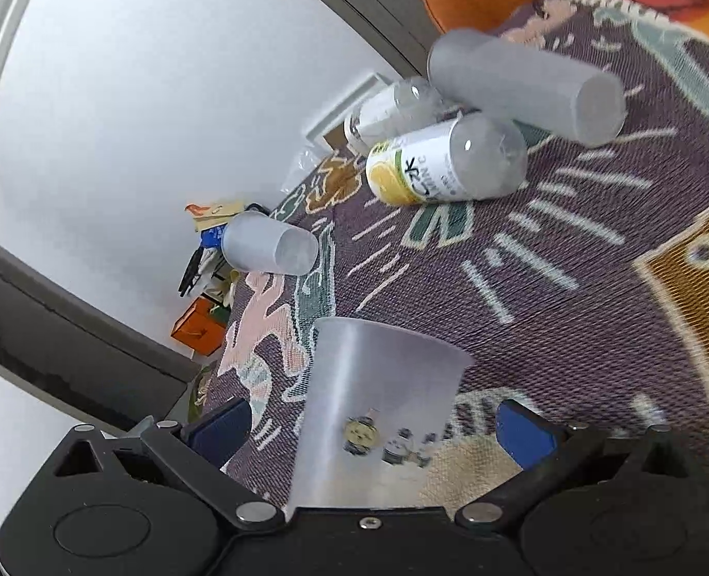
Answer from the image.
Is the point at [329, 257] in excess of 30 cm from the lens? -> Yes.
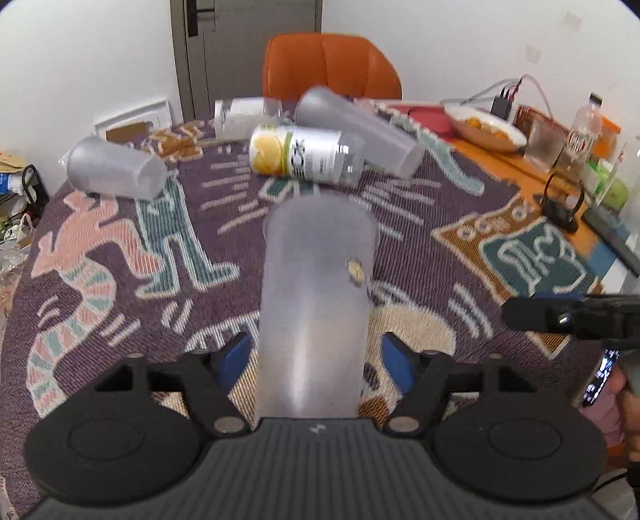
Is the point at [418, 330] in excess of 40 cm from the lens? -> No.
